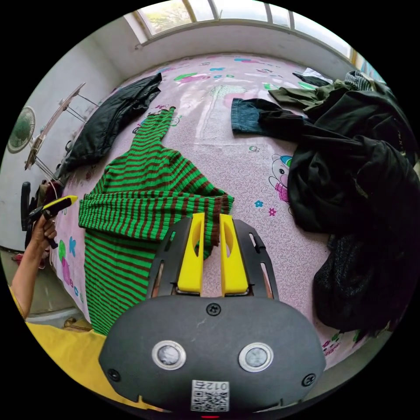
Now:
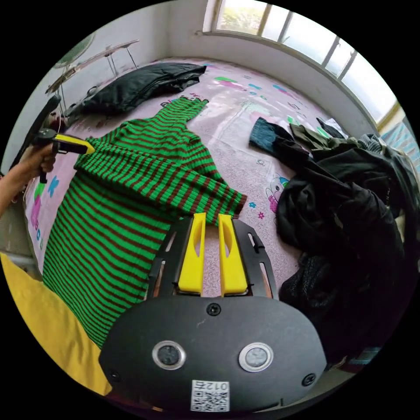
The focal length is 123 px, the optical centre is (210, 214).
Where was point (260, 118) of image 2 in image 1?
[234, 99]
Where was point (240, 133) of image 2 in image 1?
[220, 125]
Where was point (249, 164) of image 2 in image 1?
[241, 156]
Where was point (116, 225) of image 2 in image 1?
[136, 268]
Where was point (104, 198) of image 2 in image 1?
[117, 246]
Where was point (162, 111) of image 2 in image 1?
[135, 139]
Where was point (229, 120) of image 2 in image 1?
[205, 117]
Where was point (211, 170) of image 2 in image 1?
[201, 184]
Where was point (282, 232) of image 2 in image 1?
[301, 221]
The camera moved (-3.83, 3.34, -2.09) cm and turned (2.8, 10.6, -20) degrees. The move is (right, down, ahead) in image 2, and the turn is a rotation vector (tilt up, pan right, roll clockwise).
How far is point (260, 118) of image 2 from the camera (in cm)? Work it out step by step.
In image 1: (234, 99)
Lens distortion: too large to triangulate
Depth ≈ 31.2 cm
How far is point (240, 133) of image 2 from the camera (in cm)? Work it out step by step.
In image 1: (220, 125)
Lens distortion: too large to triangulate
Depth ≈ 29.7 cm
